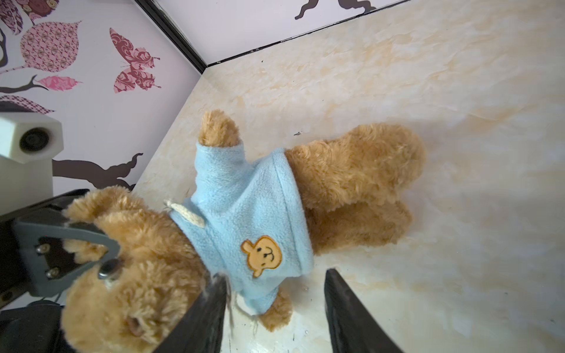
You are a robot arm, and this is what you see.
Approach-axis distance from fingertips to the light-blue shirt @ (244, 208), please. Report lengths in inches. Roughly 2.4 in
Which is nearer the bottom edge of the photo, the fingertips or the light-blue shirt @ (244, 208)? The fingertips
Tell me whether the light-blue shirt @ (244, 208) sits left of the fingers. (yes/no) Yes
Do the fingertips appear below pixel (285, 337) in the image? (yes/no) No
